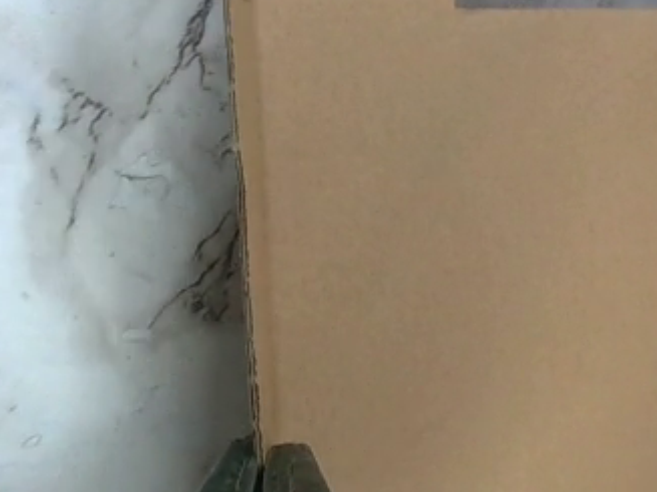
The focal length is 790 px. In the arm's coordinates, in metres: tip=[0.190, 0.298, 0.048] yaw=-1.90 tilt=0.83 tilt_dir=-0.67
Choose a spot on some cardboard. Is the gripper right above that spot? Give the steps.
Cardboard: pixel (511, 207)
Going straight down, the gripper lands at: (215, 420)
Error right in the picture ~ 0.061 m
Error up in the picture ~ 0.048 m
Picture right, in the arm's axes = (cos(yaw), sin(yaw)) = (cos(-1.90), sin(-1.90)) = (-0.323, -0.946)
Picture up, in the arm's axes = (-sin(yaw), cos(yaw)) = (0.946, -0.323)
Move = error right * picture right + error up * picture up = 0.061 * (-0.323, -0.946) + 0.048 * (0.946, -0.323) = (0.026, -0.073) m
New position = tip + move = (0.190, 0.298) + (0.026, -0.073) = (0.216, 0.225) m
Distance to move = sqrt(0.026**2 + (-0.073)**2) = 0.077 m
Lined up (within 0.02 m)? 0.077 >= 0.02, so no
